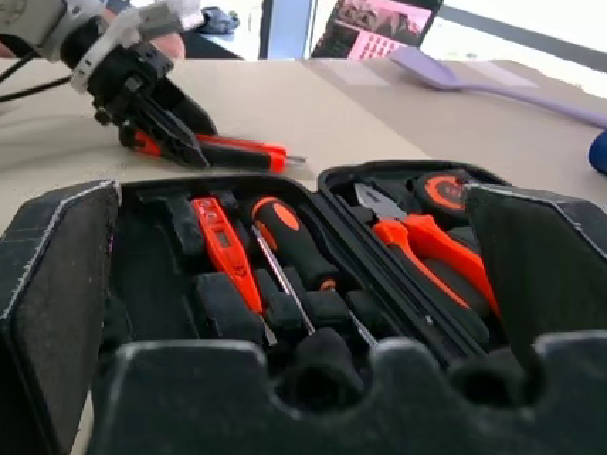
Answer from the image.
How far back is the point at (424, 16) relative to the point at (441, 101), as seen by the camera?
32.8 cm
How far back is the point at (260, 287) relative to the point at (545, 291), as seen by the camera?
19.8 cm
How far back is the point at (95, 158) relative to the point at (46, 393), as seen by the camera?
34.6 cm
